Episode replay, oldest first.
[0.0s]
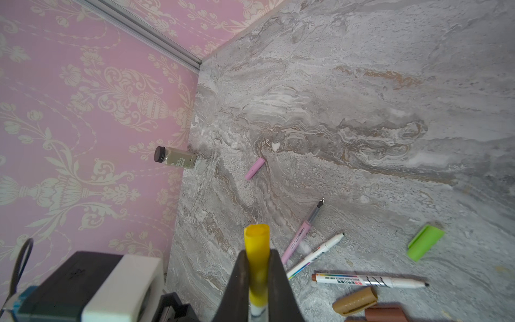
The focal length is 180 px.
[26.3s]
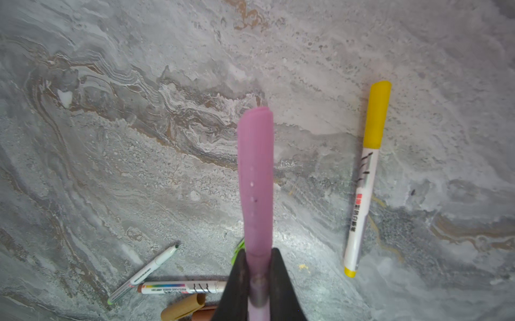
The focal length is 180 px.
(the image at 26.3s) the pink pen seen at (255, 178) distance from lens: 0.07 m
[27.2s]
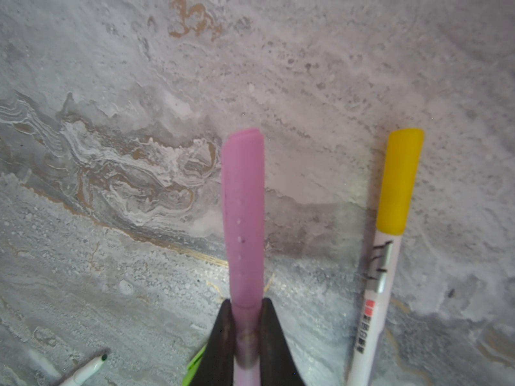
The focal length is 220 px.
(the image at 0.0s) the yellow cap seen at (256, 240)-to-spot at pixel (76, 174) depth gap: 0.39 m
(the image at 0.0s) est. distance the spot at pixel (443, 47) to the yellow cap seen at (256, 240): 0.31 m
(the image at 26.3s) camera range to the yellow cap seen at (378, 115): 0.12 m
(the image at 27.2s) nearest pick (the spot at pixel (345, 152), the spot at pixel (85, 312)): the spot at pixel (345, 152)
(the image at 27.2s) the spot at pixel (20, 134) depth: 0.13 m
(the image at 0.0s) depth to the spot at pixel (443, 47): 0.22 m
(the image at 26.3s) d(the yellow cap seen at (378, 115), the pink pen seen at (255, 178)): 0.10 m
